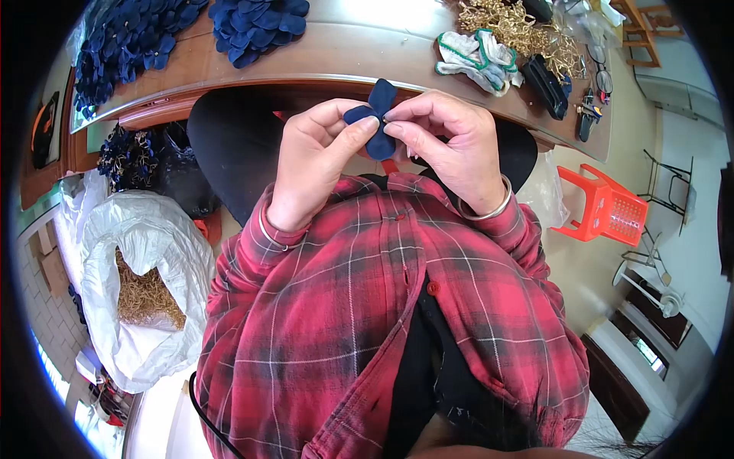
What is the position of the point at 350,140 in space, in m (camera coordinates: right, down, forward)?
(-0.021, -0.066, 0.183)

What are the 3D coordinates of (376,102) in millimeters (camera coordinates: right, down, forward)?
(-1, -99, 179)

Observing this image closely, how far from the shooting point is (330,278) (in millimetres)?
172

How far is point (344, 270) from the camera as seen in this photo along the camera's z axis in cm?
17.4

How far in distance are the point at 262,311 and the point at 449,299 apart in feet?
0.495

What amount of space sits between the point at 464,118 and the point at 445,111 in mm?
15

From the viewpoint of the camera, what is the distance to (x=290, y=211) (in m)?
0.195

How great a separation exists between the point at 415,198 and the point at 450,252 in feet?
0.387

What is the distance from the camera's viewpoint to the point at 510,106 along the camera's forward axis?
0.918ft

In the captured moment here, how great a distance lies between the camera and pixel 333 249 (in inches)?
8.20

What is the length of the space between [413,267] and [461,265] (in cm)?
4.3

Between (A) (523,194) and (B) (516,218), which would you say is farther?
(A) (523,194)

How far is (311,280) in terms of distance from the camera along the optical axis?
0.180 m

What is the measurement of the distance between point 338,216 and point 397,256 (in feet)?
0.404

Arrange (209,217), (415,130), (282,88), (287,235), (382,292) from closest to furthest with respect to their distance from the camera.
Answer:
(382,292)
(415,130)
(287,235)
(282,88)
(209,217)

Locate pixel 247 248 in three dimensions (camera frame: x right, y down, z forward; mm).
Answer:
(-139, 29, 227)

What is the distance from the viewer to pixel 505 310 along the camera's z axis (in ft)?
0.509

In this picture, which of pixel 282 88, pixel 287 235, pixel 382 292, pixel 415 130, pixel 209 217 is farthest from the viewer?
pixel 209 217

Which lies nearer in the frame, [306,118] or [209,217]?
[306,118]

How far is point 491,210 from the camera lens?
0.208 meters

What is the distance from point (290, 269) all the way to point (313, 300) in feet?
0.218

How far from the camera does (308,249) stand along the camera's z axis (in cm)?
24.3
